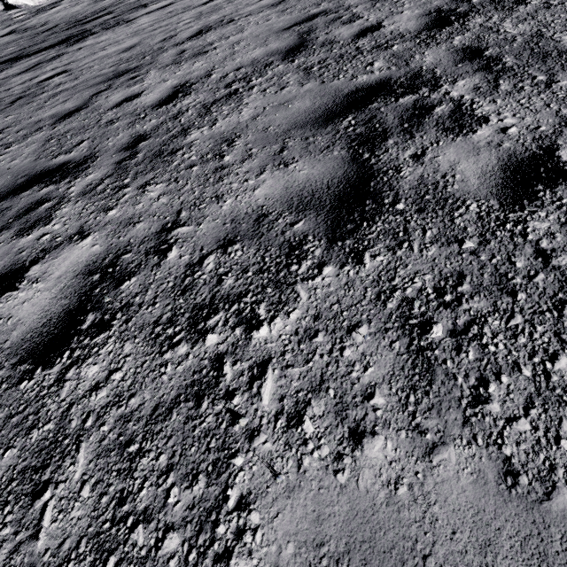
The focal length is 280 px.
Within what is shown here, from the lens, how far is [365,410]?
4.09ft

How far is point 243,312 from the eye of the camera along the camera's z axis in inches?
67.1

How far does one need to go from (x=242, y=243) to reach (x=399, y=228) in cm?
108

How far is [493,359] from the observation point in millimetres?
1264

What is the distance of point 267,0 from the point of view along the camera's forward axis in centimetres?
768

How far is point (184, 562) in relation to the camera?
1.06 metres

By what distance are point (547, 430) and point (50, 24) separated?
2172 centimetres

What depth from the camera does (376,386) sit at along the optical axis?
130 centimetres

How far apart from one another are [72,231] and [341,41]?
471 cm

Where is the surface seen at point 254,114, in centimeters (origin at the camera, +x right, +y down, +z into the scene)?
(-35, -204, 343)

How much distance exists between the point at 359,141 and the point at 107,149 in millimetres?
3233

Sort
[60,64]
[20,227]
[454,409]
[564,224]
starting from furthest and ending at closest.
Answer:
[60,64], [20,227], [564,224], [454,409]

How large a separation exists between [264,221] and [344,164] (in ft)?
2.91

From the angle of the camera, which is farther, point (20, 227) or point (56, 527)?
point (20, 227)

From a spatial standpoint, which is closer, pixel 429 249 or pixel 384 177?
pixel 429 249

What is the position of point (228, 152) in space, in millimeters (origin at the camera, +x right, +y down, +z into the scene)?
(-581, -1370, 2973)

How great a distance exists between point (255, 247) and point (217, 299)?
476mm

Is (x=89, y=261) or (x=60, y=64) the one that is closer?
(x=89, y=261)

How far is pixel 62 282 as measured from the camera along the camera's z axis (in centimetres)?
221

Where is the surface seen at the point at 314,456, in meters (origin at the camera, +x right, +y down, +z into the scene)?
(0.13, 0.72, 1.18)

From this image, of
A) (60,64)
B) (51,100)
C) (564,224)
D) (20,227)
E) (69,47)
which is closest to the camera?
(564,224)

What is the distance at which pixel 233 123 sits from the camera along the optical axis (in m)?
3.40

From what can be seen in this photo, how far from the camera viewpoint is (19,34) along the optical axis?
1348cm
